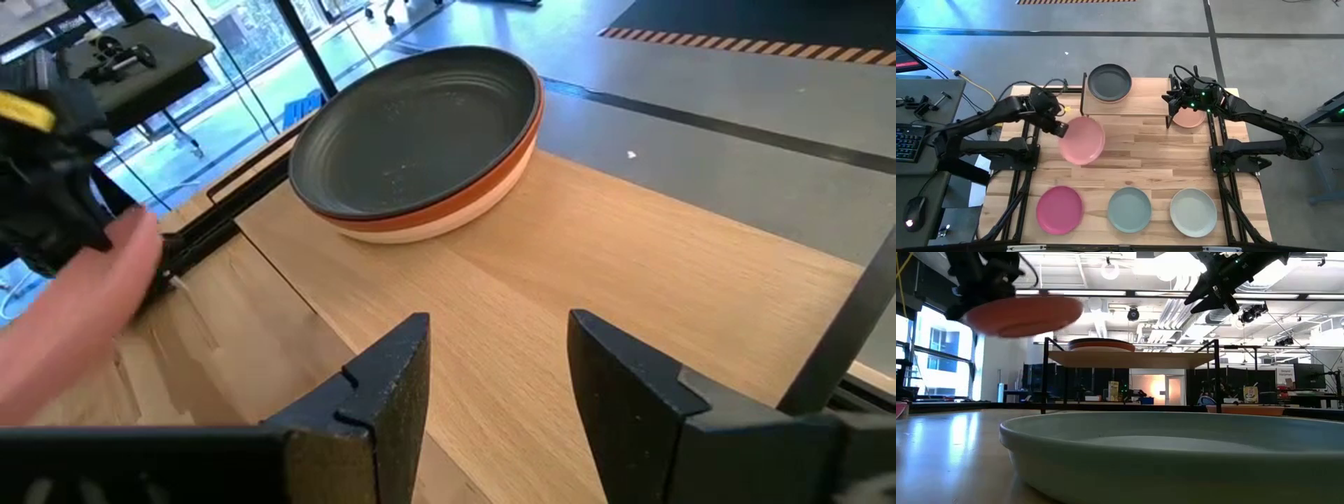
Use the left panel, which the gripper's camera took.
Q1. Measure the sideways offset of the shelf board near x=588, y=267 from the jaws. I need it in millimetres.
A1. Around 65 millimetres to the right.

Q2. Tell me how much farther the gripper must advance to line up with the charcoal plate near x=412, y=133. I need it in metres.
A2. Approx. 0.288 metres.

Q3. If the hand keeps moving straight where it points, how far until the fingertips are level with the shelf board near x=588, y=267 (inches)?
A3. 5.8 inches ahead.

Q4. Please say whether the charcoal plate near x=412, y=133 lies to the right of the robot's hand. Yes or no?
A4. no

